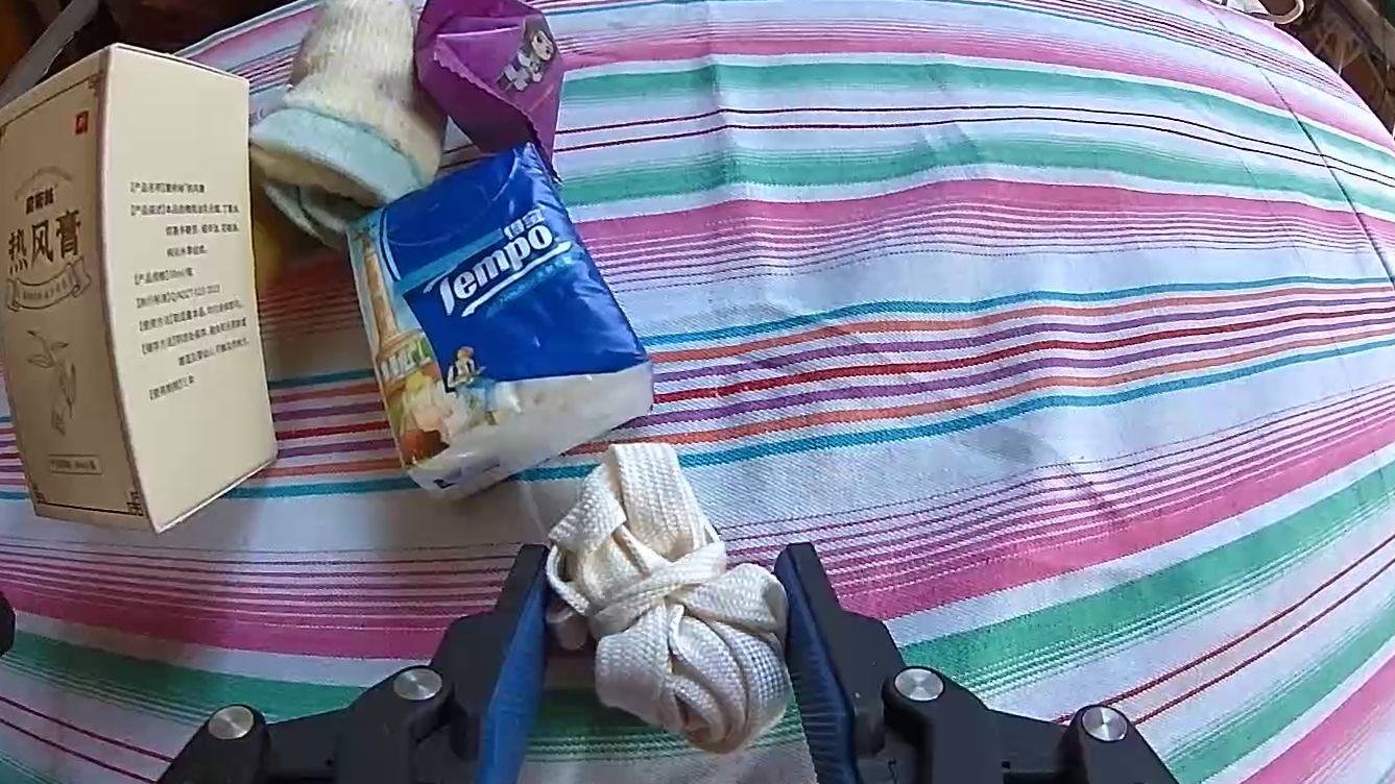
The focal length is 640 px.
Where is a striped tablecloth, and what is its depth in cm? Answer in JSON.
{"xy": [982, 292], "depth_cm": 15.0}
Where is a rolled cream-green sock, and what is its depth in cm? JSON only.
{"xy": [351, 125], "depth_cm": 13.3}
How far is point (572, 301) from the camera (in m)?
0.124
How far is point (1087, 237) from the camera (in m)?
0.156
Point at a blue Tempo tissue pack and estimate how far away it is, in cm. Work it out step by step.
Pixel: (502, 313)
Edges: (375, 375), (598, 269)
Size in pixels = √((598 − 375)² + (375 − 269)²) = 247 px
Real size ≈ 5.1 cm
Distance from the camera = focal length × real size ÷ size in pixels = 640 × 5.1 ÷ 247 = 13.2 cm
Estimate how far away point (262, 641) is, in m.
0.120
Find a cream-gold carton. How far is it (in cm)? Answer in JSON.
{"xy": [131, 292], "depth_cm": 8.7}
